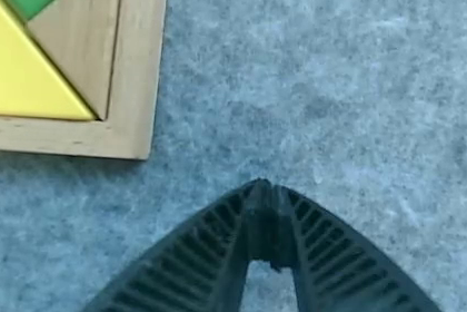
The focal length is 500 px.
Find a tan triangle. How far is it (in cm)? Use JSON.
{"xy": [76, 28], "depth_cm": 13.5}
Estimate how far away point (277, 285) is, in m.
0.132
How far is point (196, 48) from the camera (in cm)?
14.2
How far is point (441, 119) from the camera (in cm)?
13.6
